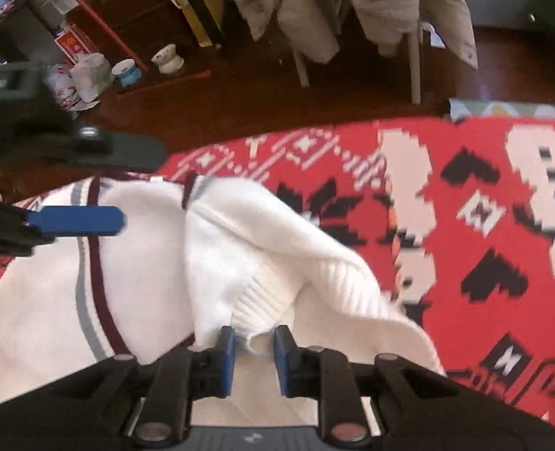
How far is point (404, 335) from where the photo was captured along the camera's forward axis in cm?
13.0

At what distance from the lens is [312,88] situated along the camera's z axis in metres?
1.008

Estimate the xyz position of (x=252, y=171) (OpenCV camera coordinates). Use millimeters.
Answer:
(-18, -39, 241)

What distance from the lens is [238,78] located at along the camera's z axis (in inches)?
45.56

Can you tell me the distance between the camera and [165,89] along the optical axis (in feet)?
4.234

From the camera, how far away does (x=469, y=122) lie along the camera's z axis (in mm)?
207

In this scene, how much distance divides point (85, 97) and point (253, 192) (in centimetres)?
175.4

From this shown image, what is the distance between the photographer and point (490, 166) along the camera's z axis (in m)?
0.187

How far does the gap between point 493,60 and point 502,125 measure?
1.005 m

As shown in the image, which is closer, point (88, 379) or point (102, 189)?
point (88, 379)

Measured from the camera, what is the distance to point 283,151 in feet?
0.792

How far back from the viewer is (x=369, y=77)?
0.960m

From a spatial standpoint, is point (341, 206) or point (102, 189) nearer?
point (341, 206)

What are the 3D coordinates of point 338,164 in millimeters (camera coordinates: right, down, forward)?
(42, -42, 222)

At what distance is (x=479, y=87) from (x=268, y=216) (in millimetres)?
1004

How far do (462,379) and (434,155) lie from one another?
0.459ft

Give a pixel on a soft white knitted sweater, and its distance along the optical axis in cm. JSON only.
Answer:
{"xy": [157, 283], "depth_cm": 21.4}

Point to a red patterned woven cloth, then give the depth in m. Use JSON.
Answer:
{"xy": [489, 229], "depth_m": 0.170}

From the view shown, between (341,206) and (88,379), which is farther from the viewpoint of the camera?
(341,206)
